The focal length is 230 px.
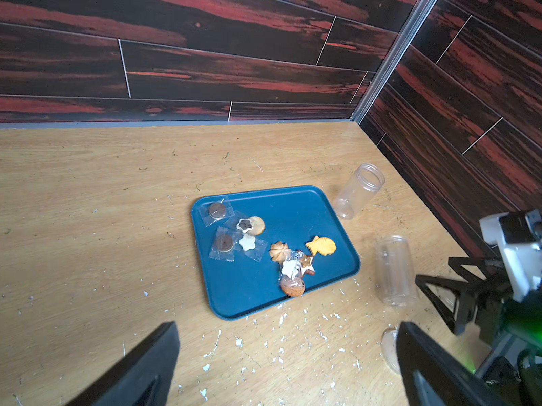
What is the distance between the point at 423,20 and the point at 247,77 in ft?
1.732

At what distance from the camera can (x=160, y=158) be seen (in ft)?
1.606

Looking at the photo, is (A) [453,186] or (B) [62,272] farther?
(A) [453,186]

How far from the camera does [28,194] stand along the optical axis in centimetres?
37.9

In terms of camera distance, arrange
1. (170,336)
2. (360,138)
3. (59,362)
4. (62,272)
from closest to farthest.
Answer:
(170,336) < (59,362) < (62,272) < (360,138)

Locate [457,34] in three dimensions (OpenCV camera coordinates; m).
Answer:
(0.484, -0.410, 0.565)

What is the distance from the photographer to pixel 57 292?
31.5 centimetres

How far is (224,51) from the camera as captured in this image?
49.2 cm

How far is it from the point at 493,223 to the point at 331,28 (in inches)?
21.21

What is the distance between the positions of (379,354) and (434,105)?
64.0 centimetres

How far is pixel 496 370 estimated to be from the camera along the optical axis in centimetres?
40.9

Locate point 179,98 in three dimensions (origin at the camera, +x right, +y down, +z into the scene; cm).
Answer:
(-20.6, -22.0, 53.0)

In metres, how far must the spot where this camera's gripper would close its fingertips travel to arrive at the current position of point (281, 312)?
0.305

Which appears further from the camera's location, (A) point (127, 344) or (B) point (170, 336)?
(A) point (127, 344)

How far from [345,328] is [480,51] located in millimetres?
691

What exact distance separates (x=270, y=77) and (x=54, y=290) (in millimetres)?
570

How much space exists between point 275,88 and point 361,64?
0.971ft

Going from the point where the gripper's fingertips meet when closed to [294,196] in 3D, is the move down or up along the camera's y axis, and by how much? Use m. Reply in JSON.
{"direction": "up", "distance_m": 0.064}

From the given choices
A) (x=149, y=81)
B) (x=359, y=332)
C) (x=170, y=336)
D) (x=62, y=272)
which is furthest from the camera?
(x=149, y=81)

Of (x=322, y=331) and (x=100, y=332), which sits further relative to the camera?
(x=322, y=331)

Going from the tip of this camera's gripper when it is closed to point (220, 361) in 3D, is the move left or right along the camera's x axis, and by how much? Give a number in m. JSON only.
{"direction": "left", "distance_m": 0.074}

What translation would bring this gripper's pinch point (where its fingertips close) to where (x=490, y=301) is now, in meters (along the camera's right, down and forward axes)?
(0.253, 0.058, 0.158)

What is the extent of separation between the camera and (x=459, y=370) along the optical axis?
6.5cm

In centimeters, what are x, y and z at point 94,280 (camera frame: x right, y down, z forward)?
(-24.7, 10.3, 33.3)

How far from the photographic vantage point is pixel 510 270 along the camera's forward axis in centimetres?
23.6

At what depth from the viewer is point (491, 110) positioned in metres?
0.536

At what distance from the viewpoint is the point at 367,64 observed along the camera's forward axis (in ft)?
2.305
